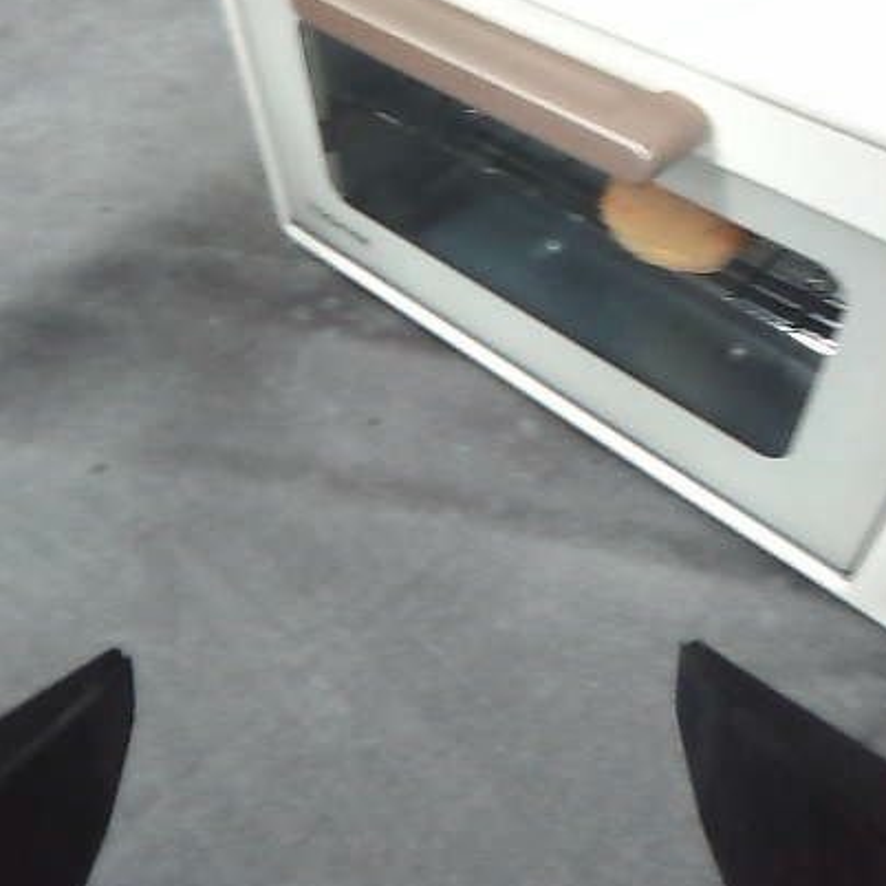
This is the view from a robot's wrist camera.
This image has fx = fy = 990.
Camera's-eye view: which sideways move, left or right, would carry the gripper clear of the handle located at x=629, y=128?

left

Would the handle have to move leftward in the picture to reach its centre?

yes

